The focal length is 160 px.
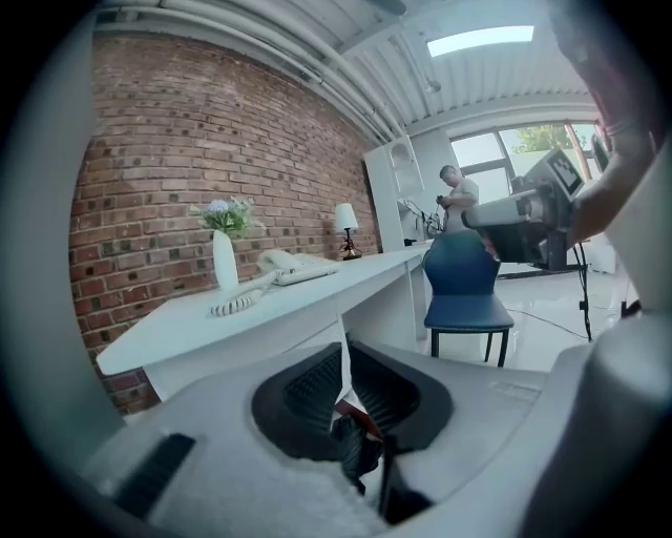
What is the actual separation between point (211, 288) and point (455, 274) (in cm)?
126.5

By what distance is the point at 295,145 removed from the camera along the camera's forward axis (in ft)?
3.12

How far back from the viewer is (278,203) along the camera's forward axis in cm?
84.6

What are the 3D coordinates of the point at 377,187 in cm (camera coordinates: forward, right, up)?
(160.8, 42.8, 87.5)

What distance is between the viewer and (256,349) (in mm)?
192

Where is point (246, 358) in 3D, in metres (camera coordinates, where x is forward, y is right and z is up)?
(0.179, -0.125, -0.124)

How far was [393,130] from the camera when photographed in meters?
1.97

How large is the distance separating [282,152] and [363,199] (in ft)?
3.23

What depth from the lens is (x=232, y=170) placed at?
0.64 meters

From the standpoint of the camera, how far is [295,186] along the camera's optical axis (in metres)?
0.94

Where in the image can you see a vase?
(223,263)

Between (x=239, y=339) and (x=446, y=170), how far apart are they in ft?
7.43

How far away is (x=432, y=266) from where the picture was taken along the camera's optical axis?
904mm

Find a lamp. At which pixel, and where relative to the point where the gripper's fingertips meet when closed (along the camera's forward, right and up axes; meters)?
[345, 226], offset (0.902, 0.041, 0.318)

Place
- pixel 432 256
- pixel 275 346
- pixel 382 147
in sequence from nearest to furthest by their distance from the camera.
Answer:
pixel 275 346 → pixel 432 256 → pixel 382 147

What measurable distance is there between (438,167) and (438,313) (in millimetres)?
2640

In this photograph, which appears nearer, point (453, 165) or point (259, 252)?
point (259, 252)

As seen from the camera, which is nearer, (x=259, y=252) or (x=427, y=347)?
(x=259, y=252)

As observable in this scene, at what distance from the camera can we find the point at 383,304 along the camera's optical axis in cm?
81.1
